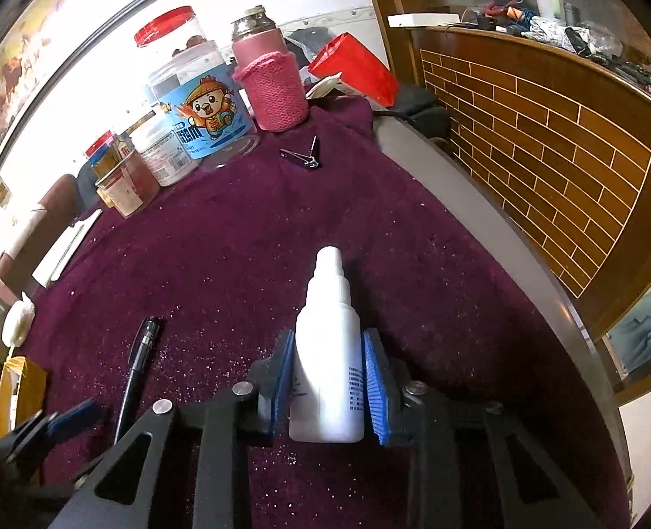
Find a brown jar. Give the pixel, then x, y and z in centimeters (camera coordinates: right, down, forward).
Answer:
(123, 185), at (-29.0, -11.5, 29.2)

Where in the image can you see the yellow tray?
[18, 394]

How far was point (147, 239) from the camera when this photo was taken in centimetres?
26.1

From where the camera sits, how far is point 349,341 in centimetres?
10.2

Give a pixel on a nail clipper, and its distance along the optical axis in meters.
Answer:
(300,159), 0.241 meters

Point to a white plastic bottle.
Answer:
(330, 368)

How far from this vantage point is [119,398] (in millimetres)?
138

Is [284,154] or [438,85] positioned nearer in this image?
[284,154]

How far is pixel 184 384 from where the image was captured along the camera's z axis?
0.14 m

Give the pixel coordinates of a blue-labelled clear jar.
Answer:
(201, 106)

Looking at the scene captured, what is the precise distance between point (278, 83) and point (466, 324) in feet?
1.06

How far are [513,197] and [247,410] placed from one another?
2.963ft

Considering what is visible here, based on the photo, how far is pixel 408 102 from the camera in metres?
0.81

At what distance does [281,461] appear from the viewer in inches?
3.84

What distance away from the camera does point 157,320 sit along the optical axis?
0.17m

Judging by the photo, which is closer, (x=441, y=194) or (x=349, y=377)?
(x=349, y=377)

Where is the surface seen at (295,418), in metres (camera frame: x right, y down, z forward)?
(-0.011, 0.057, 0.088)

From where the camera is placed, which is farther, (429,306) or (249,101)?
(249,101)

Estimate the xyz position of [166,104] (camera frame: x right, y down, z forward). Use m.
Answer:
(-0.187, -0.190, 0.234)

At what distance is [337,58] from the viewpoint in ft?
2.32

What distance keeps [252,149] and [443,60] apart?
87.1 cm

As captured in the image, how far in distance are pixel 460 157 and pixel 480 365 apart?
3.399 feet

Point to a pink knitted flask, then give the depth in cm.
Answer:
(271, 85), 27.1 cm
